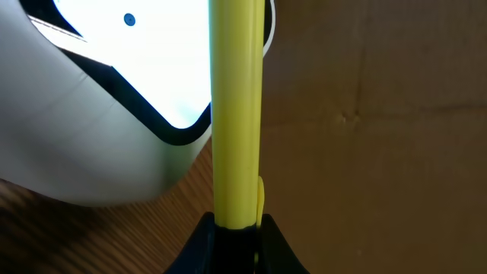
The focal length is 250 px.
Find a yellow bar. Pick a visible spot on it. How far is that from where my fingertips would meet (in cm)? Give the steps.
Where the fingertips would meet: at (240, 226), depth ≈ 9.5 cm
Yellow bar: at (236, 14), depth ≈ 5.5 cm
Forward = object depth - fingertip depth = 5.5 - 9.5 = -4.0 cm
Right of the fingertips ≈ -0.1 cm
Down from the fingertips ≈ -6.2 cm
Distance = √(forward² + right² + down²) = √((-4.0)² + (-0.1)² + (-6.2)²) = 7.4 cm
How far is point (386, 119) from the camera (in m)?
0.183
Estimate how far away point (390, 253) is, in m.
0.269
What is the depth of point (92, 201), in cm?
9.3
